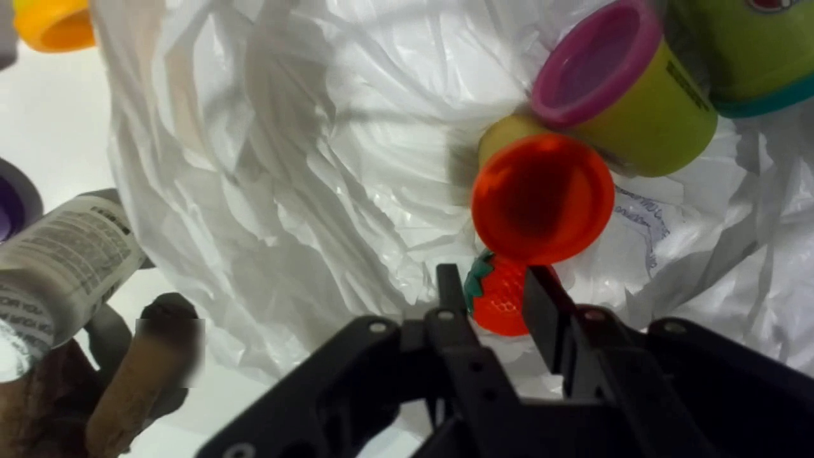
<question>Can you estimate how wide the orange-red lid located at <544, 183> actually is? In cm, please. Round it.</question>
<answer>5 centimeters.</answer>
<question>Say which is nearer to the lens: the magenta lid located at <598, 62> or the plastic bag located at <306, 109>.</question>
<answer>The magenta lid.</answer>
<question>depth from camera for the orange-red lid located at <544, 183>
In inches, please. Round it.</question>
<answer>7 inches.</answer>
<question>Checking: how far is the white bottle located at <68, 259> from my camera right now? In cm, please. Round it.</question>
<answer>20 centimeters.</answer>
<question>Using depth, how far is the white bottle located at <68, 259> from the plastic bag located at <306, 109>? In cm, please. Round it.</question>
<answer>12 centimeters.</answer>
